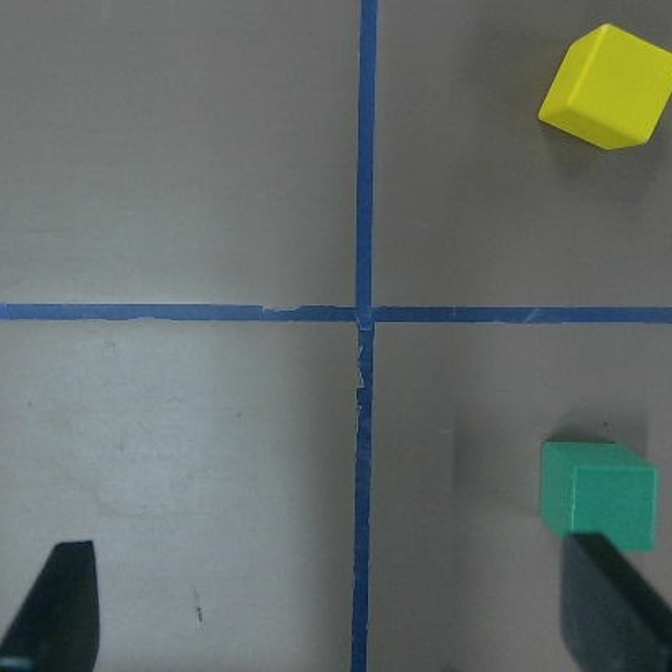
- camera view, up or down, to get the fingers pointed at the yellow block near column 615, row 79
= up
- In the approach direction, what's the distance between the fingertips and the yellow block near column 615, row 79 in mm?
= 274
- Should you shift left or right to be lined up with the green block near column 597, row 487?
= right
- Measured only along the gripper's pointing direction, how far away from the fingertips is the green block near column 597, row 487 in mm?
= 266
